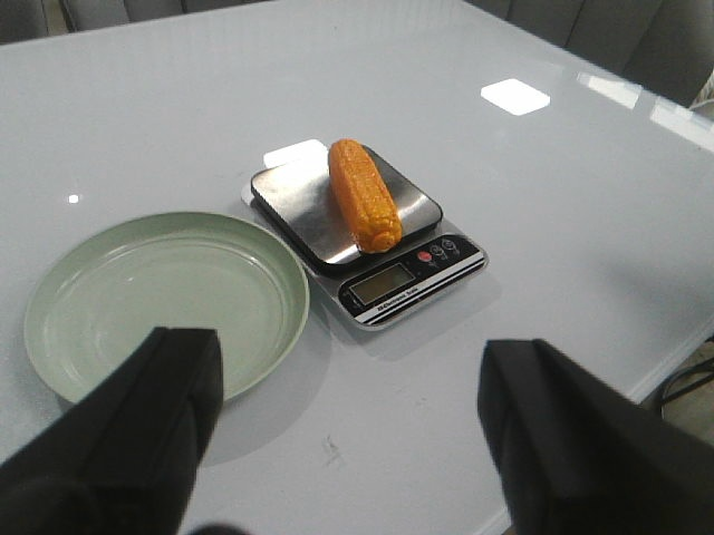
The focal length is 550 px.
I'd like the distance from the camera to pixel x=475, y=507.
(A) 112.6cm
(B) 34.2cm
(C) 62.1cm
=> (B)
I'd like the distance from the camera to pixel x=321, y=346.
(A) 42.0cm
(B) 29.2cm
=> (A)
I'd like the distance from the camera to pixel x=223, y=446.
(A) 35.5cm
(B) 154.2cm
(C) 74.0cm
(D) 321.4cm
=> (A)
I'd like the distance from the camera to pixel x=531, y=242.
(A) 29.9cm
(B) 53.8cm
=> (B)
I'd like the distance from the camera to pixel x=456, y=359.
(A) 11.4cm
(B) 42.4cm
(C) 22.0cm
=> (B)
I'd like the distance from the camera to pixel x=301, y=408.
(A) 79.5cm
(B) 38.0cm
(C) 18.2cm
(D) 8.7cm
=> (B)
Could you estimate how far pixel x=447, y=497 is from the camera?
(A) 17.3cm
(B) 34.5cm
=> (B)
